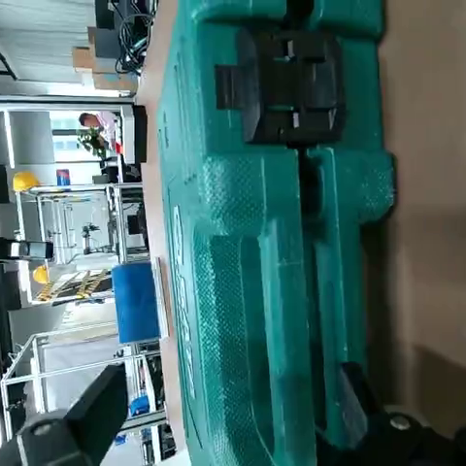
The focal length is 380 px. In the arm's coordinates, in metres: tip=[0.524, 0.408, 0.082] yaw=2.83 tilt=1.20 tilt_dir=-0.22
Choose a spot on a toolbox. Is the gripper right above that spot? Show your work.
Toolbox: at (278, 167)
Where the gripper would land: (315, 349)
Gap right in the image: about -0.007 m
Gap up in the image: about 0.081 m
Image right, in the arm's axes = (cos(yaw), sin(yaw)) = (cos(2.83), sin(2.83)) = (-0.952, 0.307)
Image up, in the arm's axes = (-sin(yaw), cos(yaw)) = (-0.307, -0.952)
Move = gap right * image right + gap up * image up = -0.007 * (-0.952, 0.307) + 0.081 * (-0.307, -0.952) = (-0.018, -0.079) m
Goal = tip + move = (0.524, 0.408) + (-0.018, -0.079) = (0.506, 0.329) m
Length of the move = sqrt((-0.018)^2 + (-0.079)^2) = 0.081 m
Lined up (within 0.02 m)? 0.081 >= 0.02, so no
